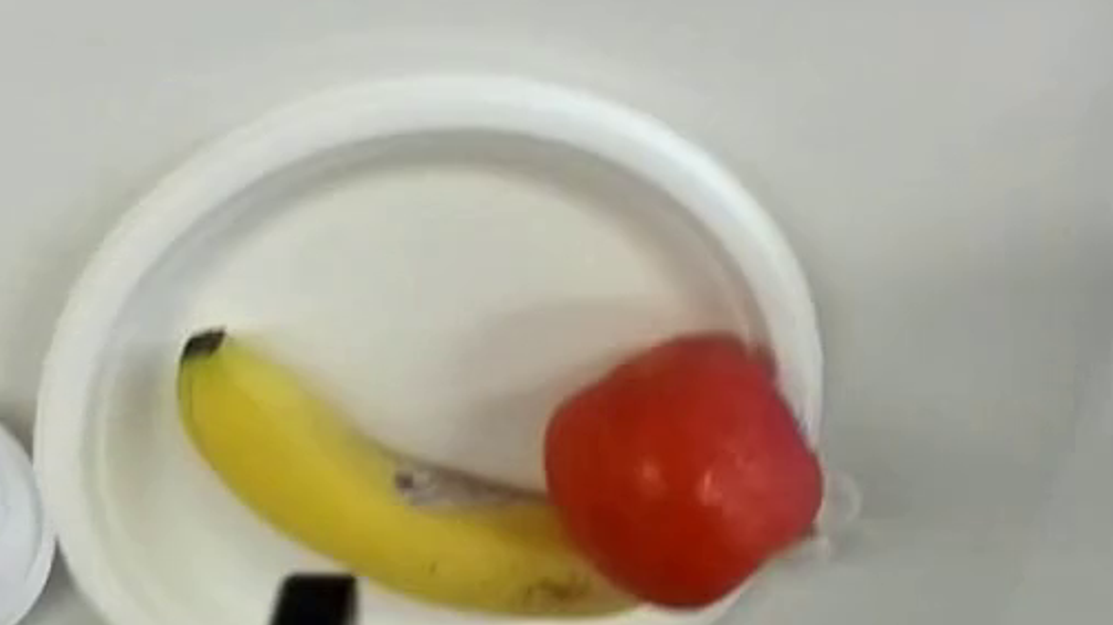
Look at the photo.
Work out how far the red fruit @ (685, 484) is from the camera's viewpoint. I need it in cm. 42.5 cm
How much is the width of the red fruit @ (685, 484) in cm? 6.8 cm
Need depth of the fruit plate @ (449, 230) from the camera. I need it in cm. 44.5 cm
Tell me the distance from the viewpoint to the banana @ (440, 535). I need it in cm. 46.0 cm
